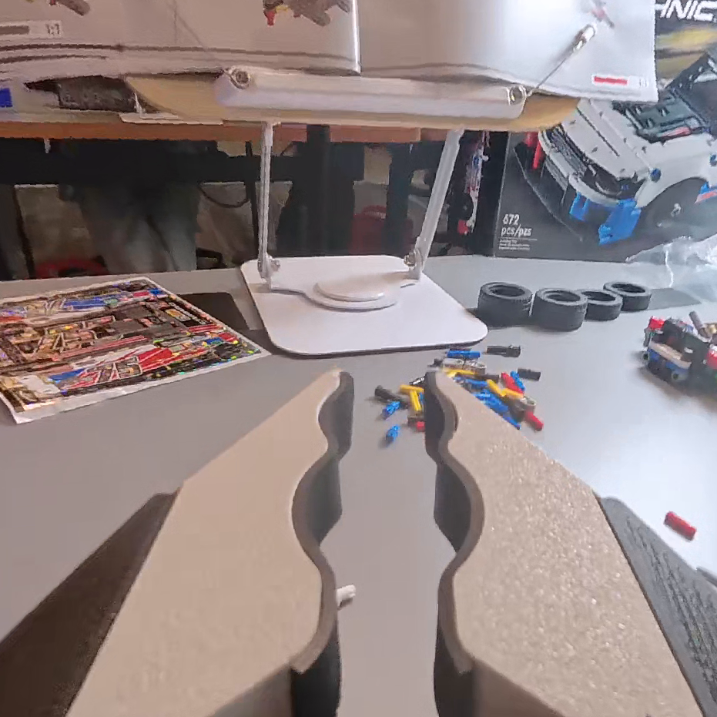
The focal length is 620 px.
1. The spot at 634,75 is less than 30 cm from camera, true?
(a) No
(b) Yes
a
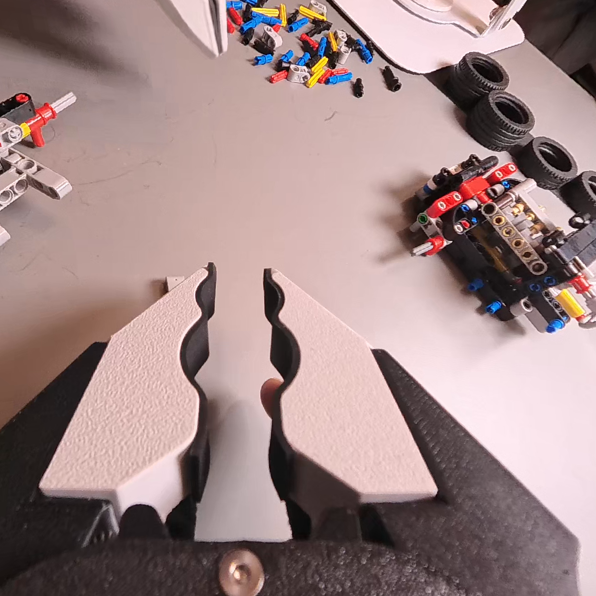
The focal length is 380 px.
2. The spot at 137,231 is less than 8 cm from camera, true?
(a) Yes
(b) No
b
